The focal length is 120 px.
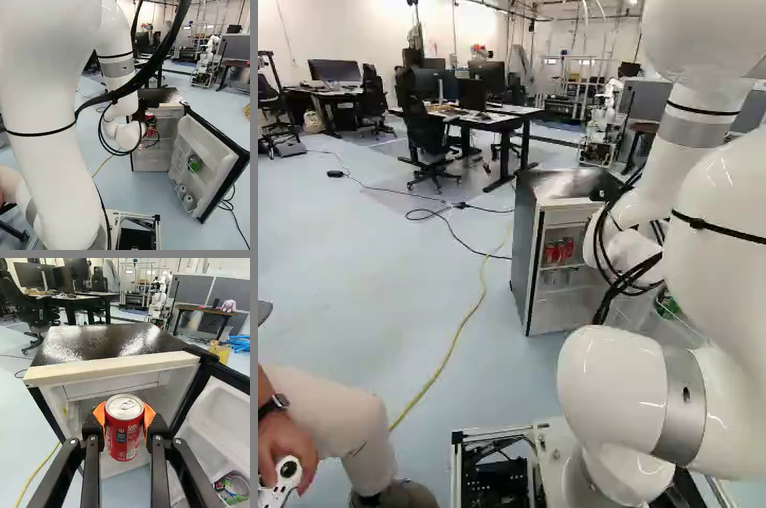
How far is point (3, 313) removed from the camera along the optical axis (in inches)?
156.03

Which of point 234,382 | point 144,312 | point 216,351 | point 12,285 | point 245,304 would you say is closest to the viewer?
point 234,382

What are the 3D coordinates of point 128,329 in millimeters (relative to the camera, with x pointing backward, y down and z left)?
(-536, -227, -16)

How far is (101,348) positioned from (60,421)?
0.242m

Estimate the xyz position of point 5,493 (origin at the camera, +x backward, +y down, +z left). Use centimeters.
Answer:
(-65.1, 64.4, 69.7)

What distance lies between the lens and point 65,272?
1771 millimetres

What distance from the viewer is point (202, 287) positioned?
8.330 feet

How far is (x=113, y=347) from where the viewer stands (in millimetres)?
381

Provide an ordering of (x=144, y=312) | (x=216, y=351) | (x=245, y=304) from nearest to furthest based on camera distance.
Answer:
(x=216, y=351), (x=245, y=304), (x=144, y=312)

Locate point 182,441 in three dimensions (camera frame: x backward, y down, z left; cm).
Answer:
(-11.8, 5.8, -5.6)

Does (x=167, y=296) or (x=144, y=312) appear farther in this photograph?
(x=144, y=312)

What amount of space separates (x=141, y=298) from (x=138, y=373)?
5750mm

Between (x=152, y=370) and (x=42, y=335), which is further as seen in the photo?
(x=42, y=335)

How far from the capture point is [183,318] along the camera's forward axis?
9.652 ft

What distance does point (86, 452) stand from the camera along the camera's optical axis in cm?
11.0

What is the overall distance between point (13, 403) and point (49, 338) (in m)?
1.207

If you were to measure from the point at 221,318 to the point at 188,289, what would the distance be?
90.0 cm

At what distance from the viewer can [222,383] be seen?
12.37 inches

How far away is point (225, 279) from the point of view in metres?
2.333

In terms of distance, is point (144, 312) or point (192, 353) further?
point (144, 312)

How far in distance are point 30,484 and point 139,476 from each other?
669 millimetres

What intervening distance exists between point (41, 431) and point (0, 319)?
474.4 centimetres

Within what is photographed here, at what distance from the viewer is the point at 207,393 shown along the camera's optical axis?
318 mm
